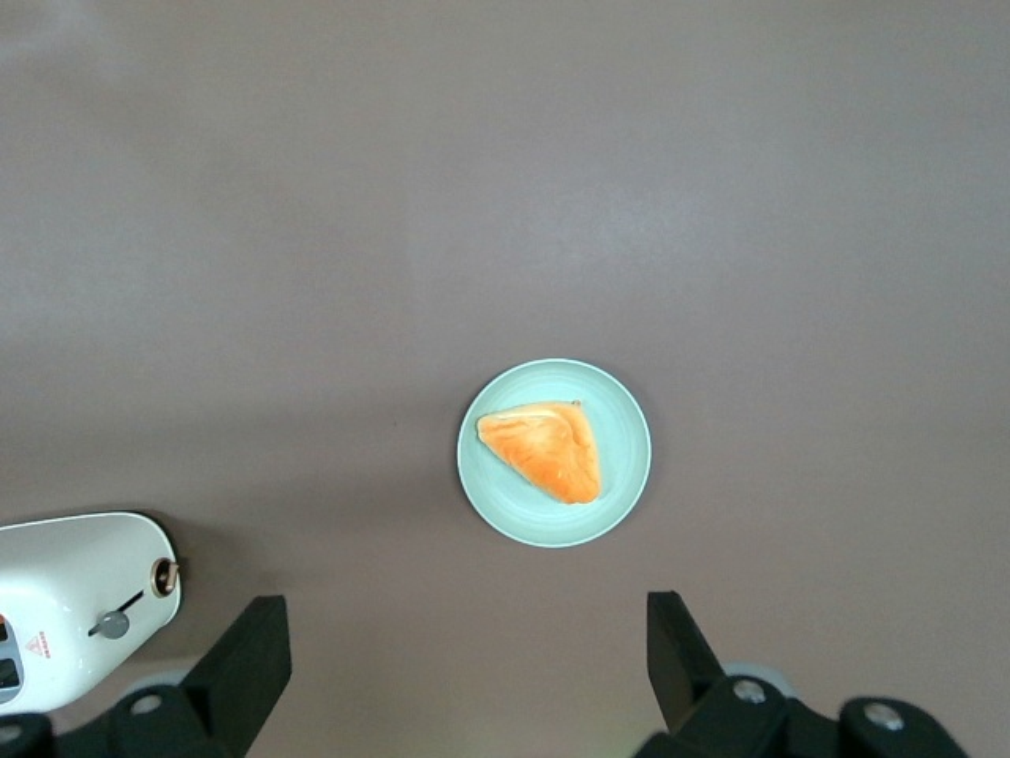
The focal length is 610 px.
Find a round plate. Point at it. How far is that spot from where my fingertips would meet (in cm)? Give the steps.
Where the fingertips would meet: pixel (473, 589), depth: about 15.5 cm
Round plate: pixel (510, 504), depth: about 64.5 cm
Forward = object depth - fingertip depth = 64.5 - 15.5 = 49.0 cm
Right of the fingertips: about 0.8 cm
Down from the fingertips: about 7.8 cm
Distance = sqrt(forward^2 + right^2 + down^2) = sqrt(49.0^2 + 0.8^2 + 7.8^2) = 49.6 cm
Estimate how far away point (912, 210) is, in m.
0.62
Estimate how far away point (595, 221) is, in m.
0.62
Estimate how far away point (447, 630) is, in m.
0.67
